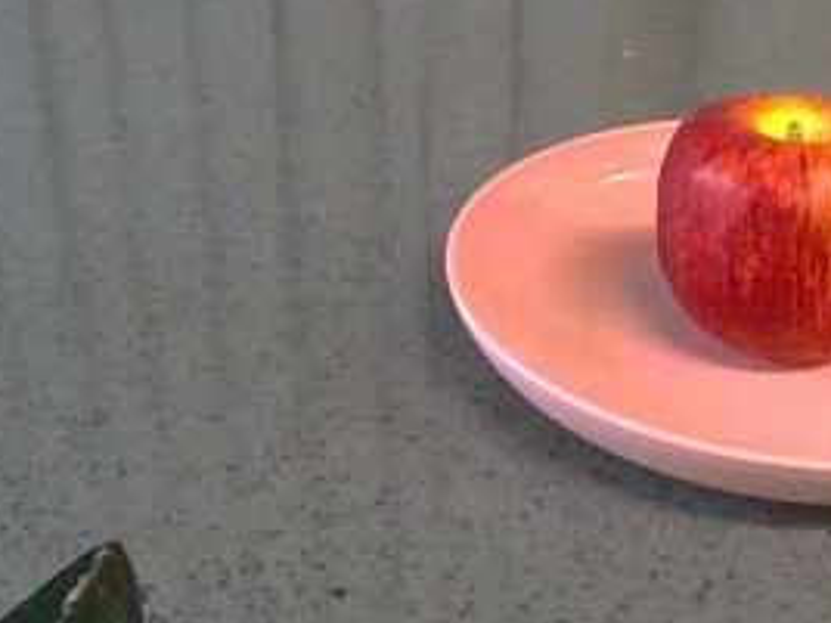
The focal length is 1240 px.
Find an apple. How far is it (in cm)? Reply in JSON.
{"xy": [789, 224], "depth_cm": 29.6}
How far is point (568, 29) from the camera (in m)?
0.615
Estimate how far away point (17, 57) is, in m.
0.573
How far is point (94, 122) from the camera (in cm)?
50.0
